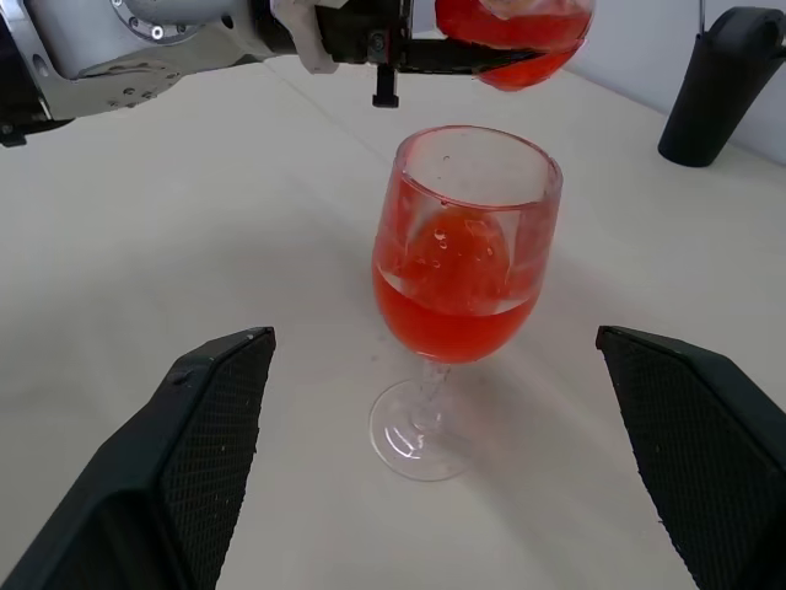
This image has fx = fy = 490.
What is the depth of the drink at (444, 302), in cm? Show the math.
Physical span ≈ 5.9 cm
Opposite edges: (373, 287), (525, 320)
Span in pixels = √((525 - 373)² + (320 - 287)²) = 156 px
Depth = focal length · physical span / span in pixels = 490 · 5.9 / 156 = 18.5 cm
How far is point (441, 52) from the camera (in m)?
0.214
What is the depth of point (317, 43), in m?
0.216
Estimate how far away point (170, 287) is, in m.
0.352
